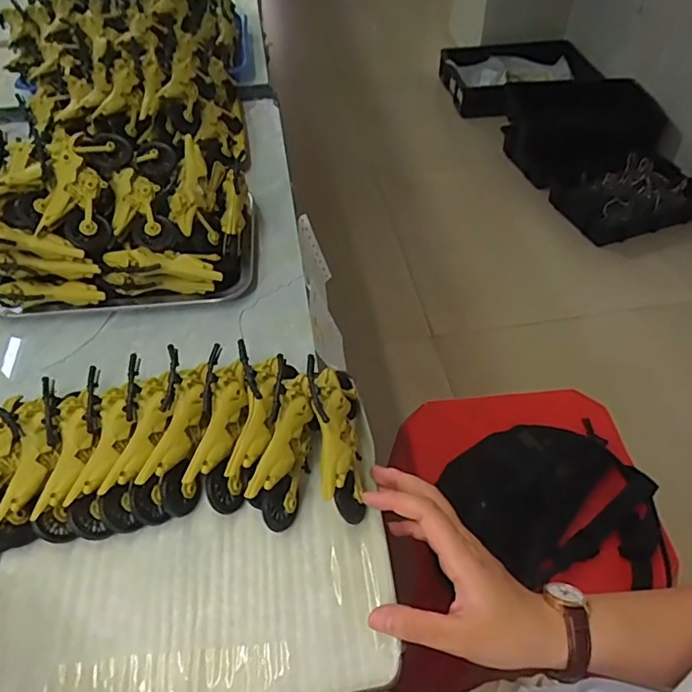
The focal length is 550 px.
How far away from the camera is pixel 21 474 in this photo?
372mm

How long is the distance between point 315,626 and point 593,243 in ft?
5.563

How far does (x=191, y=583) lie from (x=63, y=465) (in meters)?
0.118

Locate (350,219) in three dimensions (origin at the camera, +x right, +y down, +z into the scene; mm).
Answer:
(15, -428, 1852)

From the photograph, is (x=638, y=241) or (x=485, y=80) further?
(x=485, y=80)

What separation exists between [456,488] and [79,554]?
459 mm

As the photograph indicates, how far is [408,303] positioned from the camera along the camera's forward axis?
1584mm

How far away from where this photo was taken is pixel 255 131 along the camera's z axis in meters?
0.706

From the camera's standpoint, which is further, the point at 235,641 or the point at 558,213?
the point at 558,213

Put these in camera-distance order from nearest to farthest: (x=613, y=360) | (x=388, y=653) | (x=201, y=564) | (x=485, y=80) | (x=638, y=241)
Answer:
(x=388, y=653), (x=201, y=564), (x=613, y=360), (x=638, y=241), (x=485, y=80)

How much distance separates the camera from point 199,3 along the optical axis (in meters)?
0.766

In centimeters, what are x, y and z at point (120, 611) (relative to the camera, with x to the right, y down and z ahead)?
(-14.5, 17.1, 35.3)

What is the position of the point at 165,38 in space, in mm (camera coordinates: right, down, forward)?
(-227, -386, 690)

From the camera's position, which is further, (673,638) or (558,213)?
(558,213)

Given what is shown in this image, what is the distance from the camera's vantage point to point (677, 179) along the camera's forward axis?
1876 millimetres

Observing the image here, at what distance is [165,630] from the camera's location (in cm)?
34.8

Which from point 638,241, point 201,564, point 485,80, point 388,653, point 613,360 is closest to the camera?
point 388,653

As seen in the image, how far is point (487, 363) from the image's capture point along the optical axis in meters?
1.526

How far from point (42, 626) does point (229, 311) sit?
284 mm

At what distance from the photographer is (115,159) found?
1.663 feet

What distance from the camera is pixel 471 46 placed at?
7.775ft

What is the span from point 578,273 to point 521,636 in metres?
1.540

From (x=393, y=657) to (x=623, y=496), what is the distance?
0.491 m
